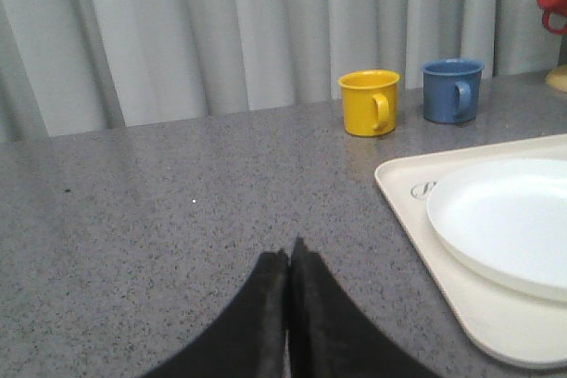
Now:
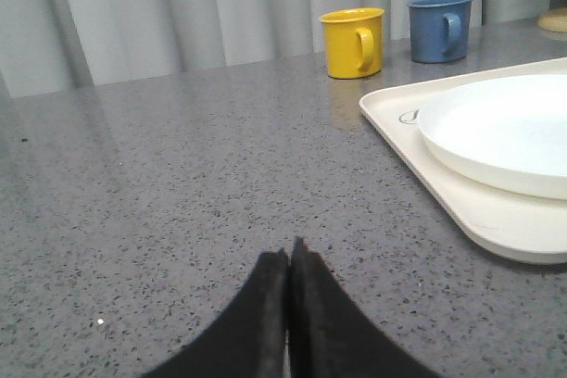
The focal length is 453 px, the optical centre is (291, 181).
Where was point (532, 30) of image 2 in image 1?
[541, 88]
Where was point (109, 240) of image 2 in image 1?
[154, 311]
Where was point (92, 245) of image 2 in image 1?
[140, 315]
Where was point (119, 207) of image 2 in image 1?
[160, 274]
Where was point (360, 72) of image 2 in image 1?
[376, 132]
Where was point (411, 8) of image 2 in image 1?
[425, 73]
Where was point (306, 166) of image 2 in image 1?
[326, 240]
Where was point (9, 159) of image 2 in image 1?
[56, 211]
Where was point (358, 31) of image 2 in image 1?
[374, 97]
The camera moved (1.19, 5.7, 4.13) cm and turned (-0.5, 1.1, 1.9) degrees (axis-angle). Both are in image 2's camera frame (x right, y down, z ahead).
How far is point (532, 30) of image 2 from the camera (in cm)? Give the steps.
Match in image 1: (541, 88)
Lens distortion: small
Corrected for the turn = (541, 88) rotated by (0.5, -1.1, -1.9) degrees = (527, 77)
Shift in y = 77 - 30 = 47 px
Pixels from centre = 77 - 181 = -104 px
Depth = (focal length * move down - pixels from centre * move ahead) / shift = (453 * 5.7 - (-104) * 4.13) / 47 = (2582.1 - (-429.52)) / 47 = 3011.62 / 47 = 64.1 cm
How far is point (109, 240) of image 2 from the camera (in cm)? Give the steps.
Match in image 1: (154, 311)
Lens distortion: small
Corrected for the turn = (154, 311) rotated by (0.5, -1.1, -1.9) degrees = (149, 312)
Shift in y = 312 - 240 = 72 px
Pixels from centre = 312 - 181 = 131 px
Depth = (focal length * move down - pixels from centre * move ahead) / shift = (453 * 5.7 - 131 * 4.13) / 72 = (2582.1 - 541.03) / 72 = 2041.07 / 72 = 28.3 cm
